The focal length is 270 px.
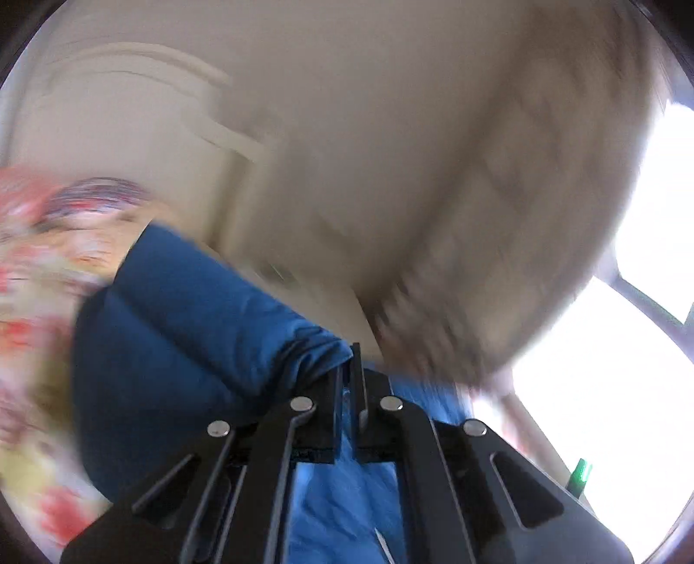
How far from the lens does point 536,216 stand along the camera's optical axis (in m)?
0.627

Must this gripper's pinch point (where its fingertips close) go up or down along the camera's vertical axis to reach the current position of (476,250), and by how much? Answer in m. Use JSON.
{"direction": "up", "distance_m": 0.158}

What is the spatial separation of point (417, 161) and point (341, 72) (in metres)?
0.464

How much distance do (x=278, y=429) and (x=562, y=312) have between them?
0.649m

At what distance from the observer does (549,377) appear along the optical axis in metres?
0.514

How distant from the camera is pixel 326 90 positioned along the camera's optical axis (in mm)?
765

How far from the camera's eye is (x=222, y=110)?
0.712 meters

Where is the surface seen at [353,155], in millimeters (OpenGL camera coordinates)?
(29, 483, -910)

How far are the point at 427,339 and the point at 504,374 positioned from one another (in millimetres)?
370

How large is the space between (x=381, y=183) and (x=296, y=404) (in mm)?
1020

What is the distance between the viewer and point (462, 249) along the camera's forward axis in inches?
33.54

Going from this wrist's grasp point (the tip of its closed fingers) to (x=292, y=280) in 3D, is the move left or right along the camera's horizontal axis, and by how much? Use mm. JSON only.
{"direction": "left", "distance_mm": 197}

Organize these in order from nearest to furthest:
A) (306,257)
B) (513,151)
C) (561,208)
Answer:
(561,208) < (513,151) < (306,257)

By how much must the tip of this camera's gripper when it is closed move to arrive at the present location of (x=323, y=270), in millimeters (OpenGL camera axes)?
(-90, 101, -990)

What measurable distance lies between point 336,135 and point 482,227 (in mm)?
607

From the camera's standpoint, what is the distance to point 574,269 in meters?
0.450

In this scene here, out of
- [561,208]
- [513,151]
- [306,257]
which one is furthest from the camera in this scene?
[306,257]

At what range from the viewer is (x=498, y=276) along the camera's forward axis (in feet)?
2.362

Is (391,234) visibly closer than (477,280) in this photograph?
No

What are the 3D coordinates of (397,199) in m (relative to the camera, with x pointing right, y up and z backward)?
(0.209, 0.351, -1.033)

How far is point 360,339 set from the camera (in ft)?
2.853

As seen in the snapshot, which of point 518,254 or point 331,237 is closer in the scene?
point 518,254

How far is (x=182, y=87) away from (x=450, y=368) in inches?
51.98

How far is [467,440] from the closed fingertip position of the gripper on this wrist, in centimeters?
7.9

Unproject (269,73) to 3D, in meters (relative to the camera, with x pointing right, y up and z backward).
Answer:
(-0.264, 0.741, -0.688)

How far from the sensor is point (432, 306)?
2.941ft

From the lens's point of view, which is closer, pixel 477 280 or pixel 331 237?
pixel 477 280
